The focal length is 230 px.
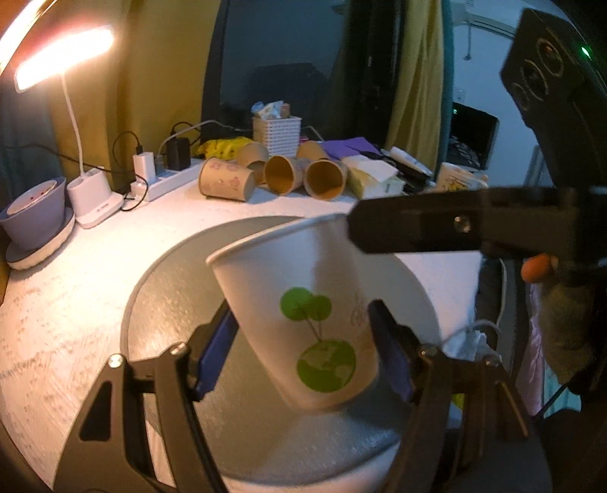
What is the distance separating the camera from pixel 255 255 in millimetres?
83

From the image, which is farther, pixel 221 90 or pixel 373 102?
pixel 373 102

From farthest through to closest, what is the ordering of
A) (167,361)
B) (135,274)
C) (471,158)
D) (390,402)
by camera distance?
(471,158) > (135,274) > (390,402) > (167,361)

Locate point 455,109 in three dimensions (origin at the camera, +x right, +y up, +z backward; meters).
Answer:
(1.228, 1.095, -1.316)

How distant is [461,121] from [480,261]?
1.73 metres

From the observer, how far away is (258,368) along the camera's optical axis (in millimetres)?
153

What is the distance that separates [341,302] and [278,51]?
33.28 inches

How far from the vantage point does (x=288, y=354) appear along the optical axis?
8.5cm

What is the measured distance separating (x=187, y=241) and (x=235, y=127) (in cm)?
46.4

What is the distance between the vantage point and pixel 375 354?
0.09 metres

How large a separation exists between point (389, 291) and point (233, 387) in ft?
0.58

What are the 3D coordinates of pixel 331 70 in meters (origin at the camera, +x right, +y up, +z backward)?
(0.147, 0.878, -0.915)

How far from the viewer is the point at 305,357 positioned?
0.277ft

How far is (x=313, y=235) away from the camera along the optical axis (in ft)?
0.28

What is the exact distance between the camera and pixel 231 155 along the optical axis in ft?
1.58

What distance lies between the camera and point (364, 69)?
33.96 inches

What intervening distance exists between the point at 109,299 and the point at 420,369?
269mm

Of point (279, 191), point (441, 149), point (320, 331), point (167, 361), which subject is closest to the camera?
point (167, 361)

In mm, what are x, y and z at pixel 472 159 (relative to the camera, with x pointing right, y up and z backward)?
(1239, 629, -1263)

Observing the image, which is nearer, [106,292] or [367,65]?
[106,292]

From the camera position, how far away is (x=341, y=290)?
0.292 ft

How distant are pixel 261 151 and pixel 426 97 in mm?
989

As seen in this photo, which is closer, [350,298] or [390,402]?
[350,298]
